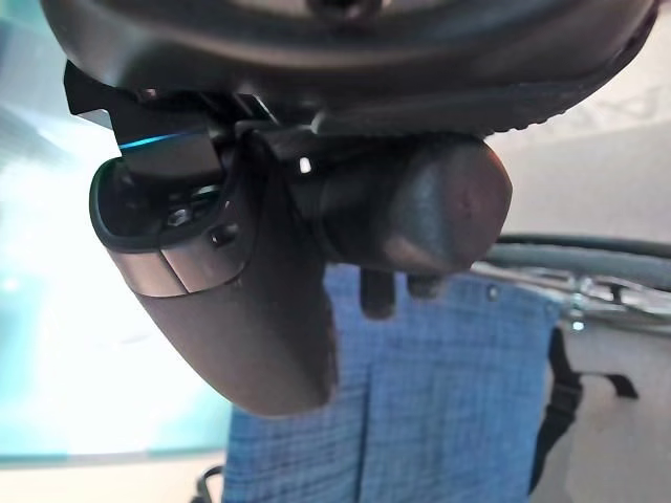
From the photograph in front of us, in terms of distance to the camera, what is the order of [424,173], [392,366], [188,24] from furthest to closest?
[392,366] > [424,173] > [188,24]

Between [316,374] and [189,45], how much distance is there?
0.229 ft

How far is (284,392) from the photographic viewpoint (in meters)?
0.079

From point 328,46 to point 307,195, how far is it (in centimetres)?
4.6

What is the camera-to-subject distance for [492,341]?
330 millimetres

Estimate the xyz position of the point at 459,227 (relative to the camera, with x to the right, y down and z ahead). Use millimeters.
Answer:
(28, -7, 71)

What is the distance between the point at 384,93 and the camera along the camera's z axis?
4.9 cm

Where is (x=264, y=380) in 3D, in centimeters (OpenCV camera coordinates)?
(-1.7, 2.9, 7.6)

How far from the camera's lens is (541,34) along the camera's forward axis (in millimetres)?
41

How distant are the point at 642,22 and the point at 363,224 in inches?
2.19

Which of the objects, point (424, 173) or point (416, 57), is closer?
point (416, 57)

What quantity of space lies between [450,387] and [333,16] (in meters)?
0.312

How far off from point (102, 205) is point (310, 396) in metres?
0.063

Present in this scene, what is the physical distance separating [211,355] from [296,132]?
0.053m

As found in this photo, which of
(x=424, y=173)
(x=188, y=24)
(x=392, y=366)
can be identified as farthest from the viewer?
(x=392, y=366)

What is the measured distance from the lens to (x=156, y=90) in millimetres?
55

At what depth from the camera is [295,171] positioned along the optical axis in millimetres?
85

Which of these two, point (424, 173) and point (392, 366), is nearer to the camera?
point (424, 173)

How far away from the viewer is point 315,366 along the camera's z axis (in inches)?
3.09

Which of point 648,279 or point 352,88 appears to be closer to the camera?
point 352,88

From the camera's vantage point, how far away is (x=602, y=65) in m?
0.048

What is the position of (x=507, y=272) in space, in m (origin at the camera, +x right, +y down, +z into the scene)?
(0.202, 0.014, 0.366)

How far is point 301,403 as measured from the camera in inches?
3.24
